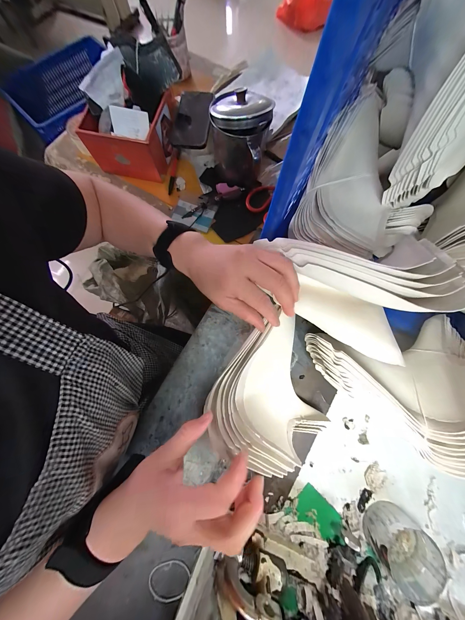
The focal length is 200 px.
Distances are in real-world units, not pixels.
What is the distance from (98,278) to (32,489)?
518 mm

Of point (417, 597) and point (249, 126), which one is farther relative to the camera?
point (249, 126)

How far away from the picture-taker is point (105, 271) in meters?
0.57

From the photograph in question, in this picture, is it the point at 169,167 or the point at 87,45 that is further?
the point at 87,45

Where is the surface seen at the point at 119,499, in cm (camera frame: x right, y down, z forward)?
(-10.9, 18.3, 19.7)

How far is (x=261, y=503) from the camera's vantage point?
6.94 inches

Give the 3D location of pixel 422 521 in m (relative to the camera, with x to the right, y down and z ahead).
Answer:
(0.273, 0.304, 0.293)

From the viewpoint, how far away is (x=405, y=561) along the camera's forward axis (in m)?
0.28

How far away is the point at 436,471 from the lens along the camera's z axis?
1.010 feet

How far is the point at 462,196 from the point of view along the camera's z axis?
259 millimetres

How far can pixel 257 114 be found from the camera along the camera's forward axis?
0.35 meters

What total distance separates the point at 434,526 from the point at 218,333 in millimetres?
419

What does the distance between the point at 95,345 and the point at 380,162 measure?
43.2 centimetres

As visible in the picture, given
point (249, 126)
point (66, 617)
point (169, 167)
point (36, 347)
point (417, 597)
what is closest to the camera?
point (36, 347)

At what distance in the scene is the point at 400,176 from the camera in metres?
0.24

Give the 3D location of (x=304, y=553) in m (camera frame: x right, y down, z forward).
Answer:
(0.099, 0.333, 0.279)

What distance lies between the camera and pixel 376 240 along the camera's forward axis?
26.1 cm

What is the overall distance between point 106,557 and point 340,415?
12.82 inches

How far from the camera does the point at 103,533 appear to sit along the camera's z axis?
0.622 feet

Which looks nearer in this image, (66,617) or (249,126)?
(66,617)

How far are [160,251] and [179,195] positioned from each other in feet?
0.96

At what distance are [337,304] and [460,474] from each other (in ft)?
0.72

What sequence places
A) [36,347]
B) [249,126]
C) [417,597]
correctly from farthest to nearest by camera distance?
1. [249,126]
2. [417,597]
3. [36,347]
